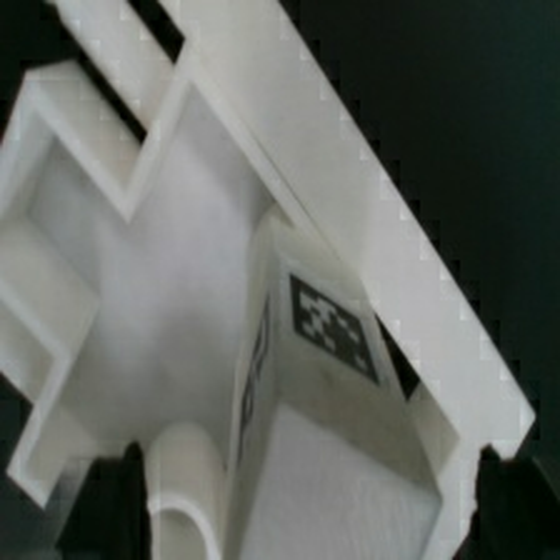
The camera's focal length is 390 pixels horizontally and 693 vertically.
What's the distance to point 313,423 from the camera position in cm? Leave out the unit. 6.4
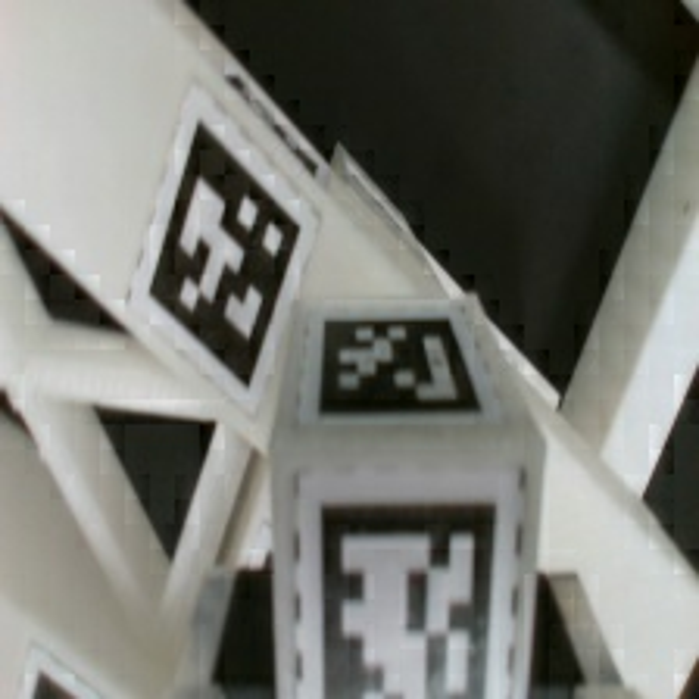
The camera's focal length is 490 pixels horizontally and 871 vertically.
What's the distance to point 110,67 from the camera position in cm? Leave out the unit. 12.8
